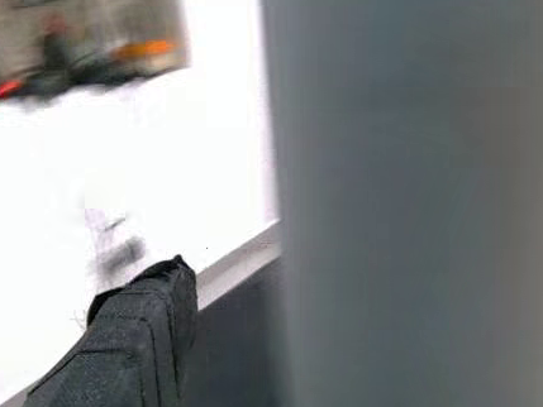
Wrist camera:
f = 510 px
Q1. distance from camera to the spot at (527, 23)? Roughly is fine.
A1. 0.04 metres

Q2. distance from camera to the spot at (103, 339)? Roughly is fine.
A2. 0.08 metres

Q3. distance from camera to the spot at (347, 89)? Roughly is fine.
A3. 0.05 metres

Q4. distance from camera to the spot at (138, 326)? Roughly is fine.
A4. 0.08 metres

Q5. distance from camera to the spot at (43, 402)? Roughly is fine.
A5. 0.06 metres

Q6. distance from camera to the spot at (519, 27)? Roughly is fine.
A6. 0.04 metres

